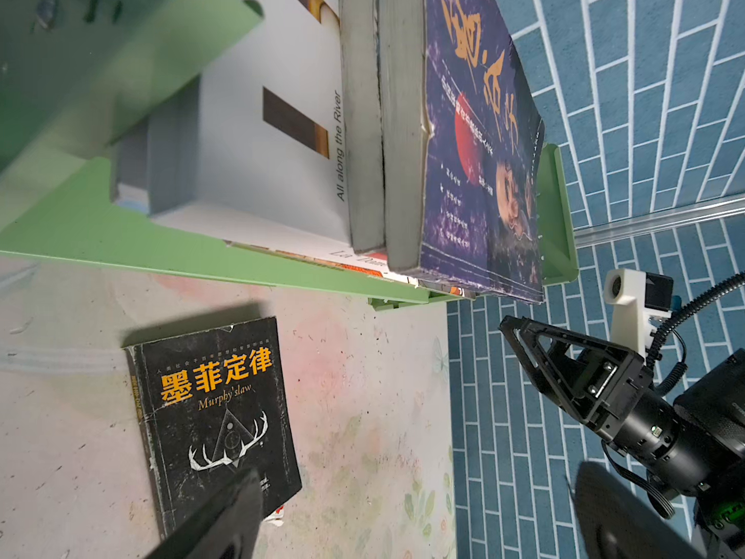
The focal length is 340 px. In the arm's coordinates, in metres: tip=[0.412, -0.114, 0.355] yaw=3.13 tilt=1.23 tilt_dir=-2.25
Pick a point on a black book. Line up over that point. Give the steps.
Black book: at (206, 378)
Where the gripper would land: (10, 448)
Offset right in the image ~ 0.123 m
Offset up in the image ~ 0.056 m
Image right, in the arm's axes = (cos(yaw), sin(yaw)) = (cos(3.13), sin(3.13)) = (-1.000, 0.012)
Image up, in the arm's axes = (-sin(yaw), cos(yaw)) = (-0.012, -1.000)
Move = offset right * image right + offset up * image up = 0.123 * (-1.000, 0.012) + 0.056 * (-0.012, -1.000) = (-0.124, -0.055) m
Target = tip + move = (0.412, -0.114) + (-0.124, -0.055) = (0.288, -0.169) m
Distance to move = sqrt((-0.124)**2 + (-0.055)**2) = 0.136 m
Already lined up (within 0.02 m)? 0.136 >= 0.02, so no
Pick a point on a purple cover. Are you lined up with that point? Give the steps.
Purple cover: at (479, 245)
Where the gripper would land: (10, 448)
Offset right in the image ~ 0.057 m
Offset up in the image ~ 0.089 m
Image right, in the arm's axes = (cos(yaw), sin(yaw)) = (cos(3.13), sin(3.13)) = (-1.000, 0.012)
Image up, in the arm's axes = (-sin(yaw), cos(yaw)) = (-0.012, -1.000)
Move = offset right * image right + offset up * image up = 0.057 * (-1.000, 0.012) + 0.089 * (-0.012, -1.000) = (-0.058, -0.088) m
Target = tip + move = (0.412, -0.114) + (-0.058, -0.088) = (0.354, -0.202) m
Distance to move = sqrt((-0.058)**2 + (-0.088)**2) = 0.105 m
Lined up (within 0.02 m)? 0.105 >= 0.02, so no
